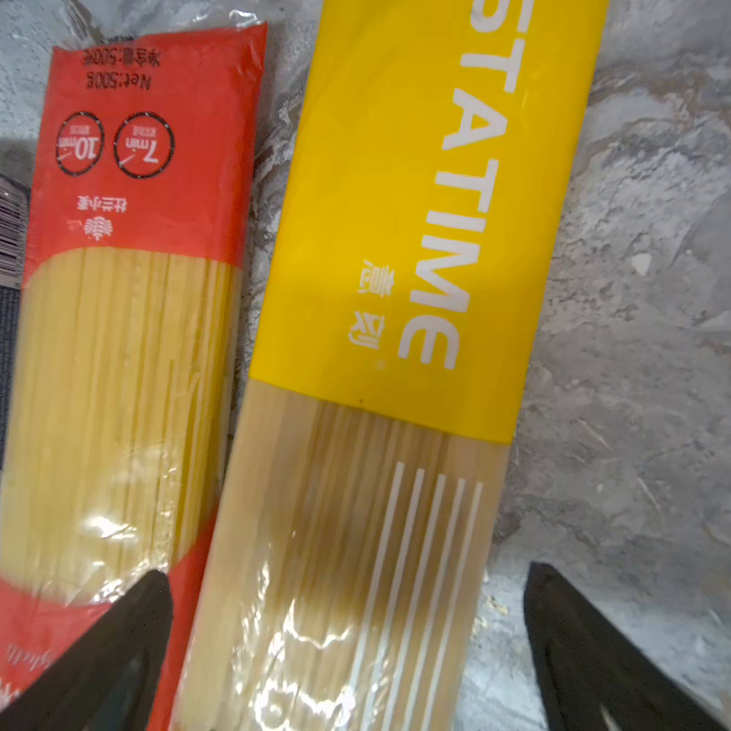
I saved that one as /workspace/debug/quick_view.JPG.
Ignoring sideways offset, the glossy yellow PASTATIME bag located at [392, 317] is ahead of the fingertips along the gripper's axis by 4.3 centimeters.
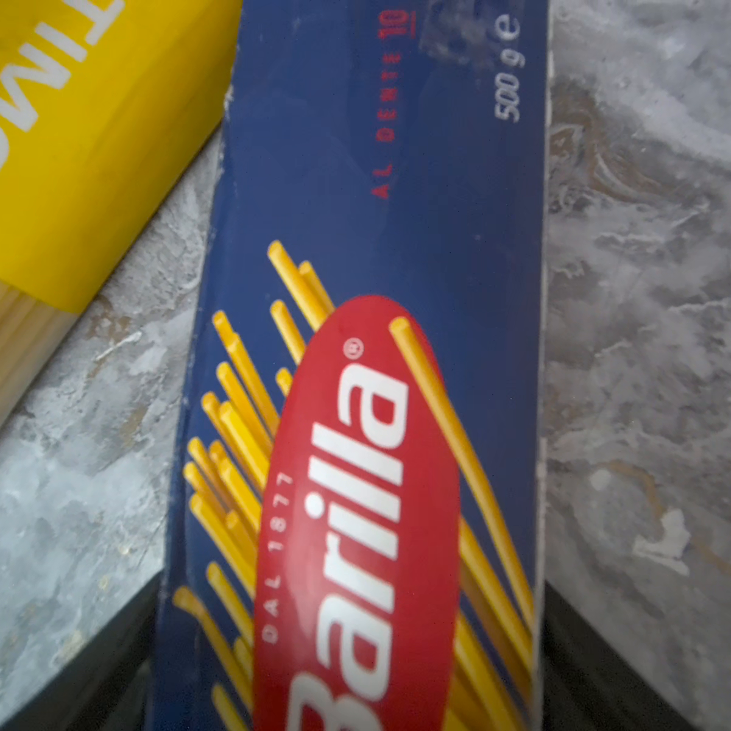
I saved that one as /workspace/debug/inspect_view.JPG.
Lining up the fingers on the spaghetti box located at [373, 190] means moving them 0.7 centimeters right and 8.0 centimeters up.
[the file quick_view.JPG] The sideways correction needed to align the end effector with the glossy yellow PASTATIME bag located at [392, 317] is 1.6 centimeters right.
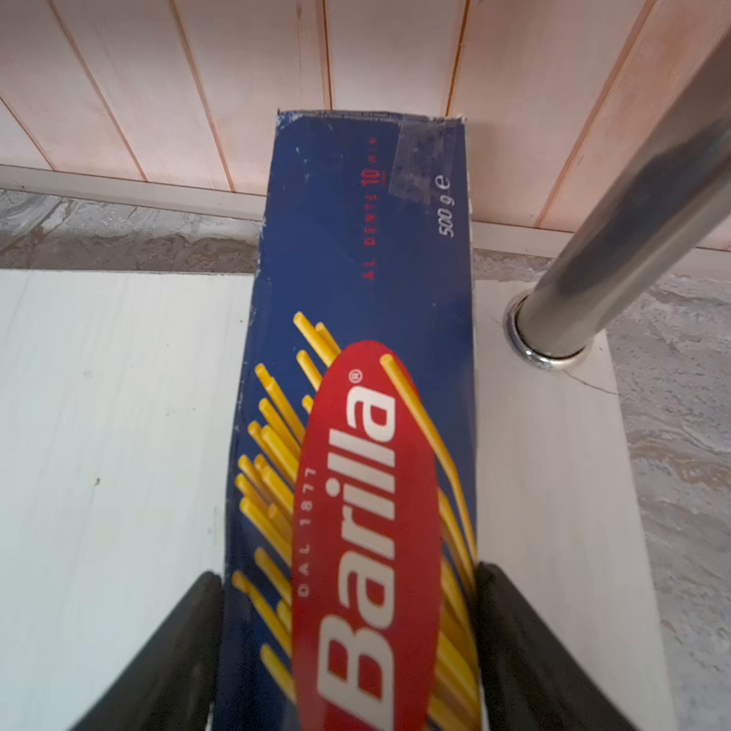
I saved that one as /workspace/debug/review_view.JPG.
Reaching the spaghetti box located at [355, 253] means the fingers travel 0.6 centimeters right, 5.8 centimeters up and 6.1 centimeters forward.
